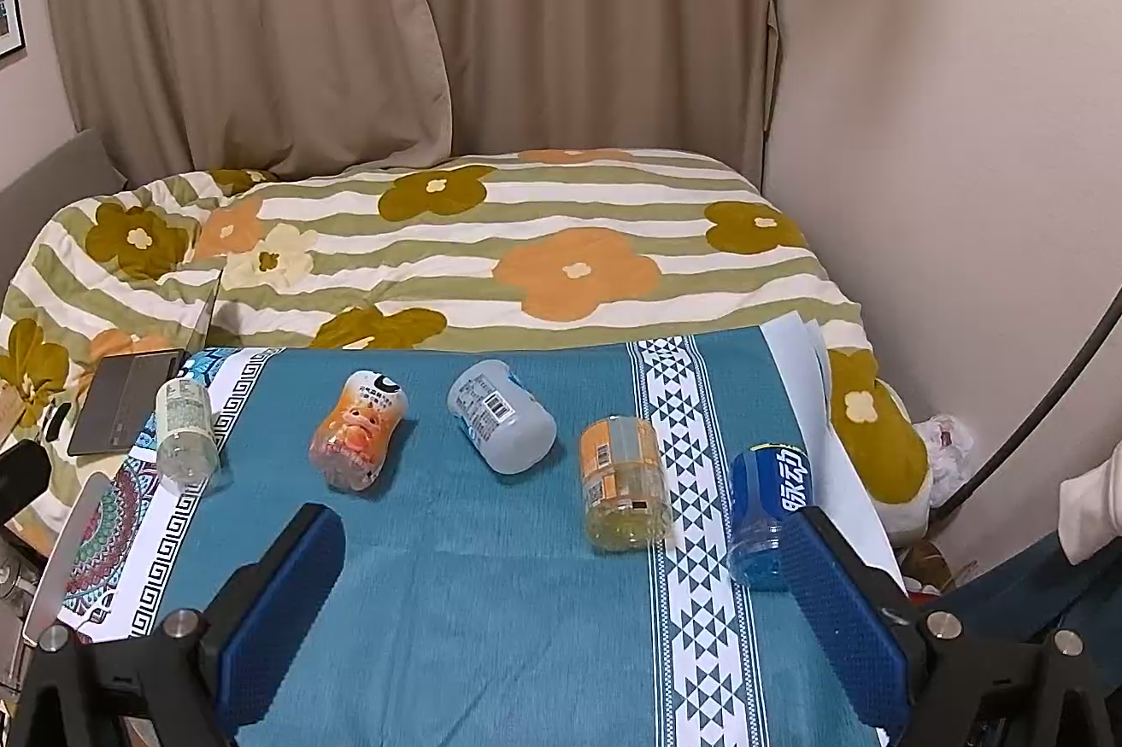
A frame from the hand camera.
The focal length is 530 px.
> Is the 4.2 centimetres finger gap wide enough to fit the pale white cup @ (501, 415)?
No.
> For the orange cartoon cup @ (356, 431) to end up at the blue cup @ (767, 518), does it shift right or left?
right
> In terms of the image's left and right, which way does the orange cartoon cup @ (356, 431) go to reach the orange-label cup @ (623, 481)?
right
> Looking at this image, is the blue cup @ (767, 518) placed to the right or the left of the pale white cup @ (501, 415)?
right
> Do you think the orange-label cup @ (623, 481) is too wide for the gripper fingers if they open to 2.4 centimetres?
Yes.
